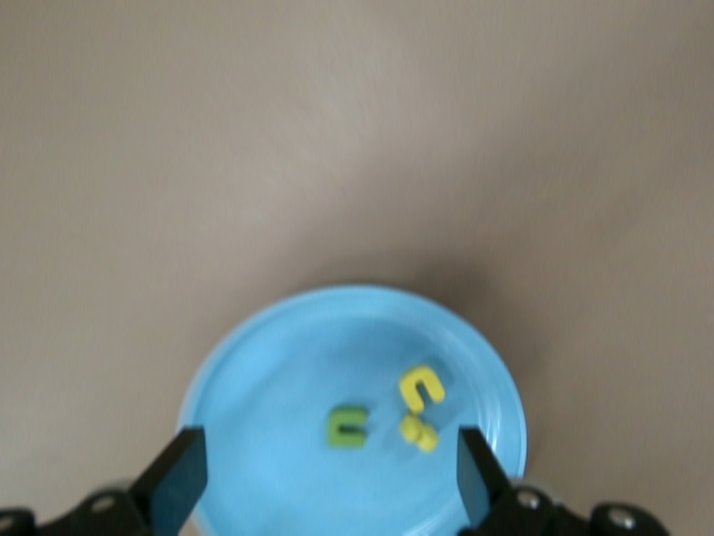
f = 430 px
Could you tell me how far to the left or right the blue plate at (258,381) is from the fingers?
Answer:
Roughly 5.1 cm left for the blue plate at (258,381).
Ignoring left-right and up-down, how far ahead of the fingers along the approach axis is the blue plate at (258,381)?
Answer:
Approx. 9.2 cm.
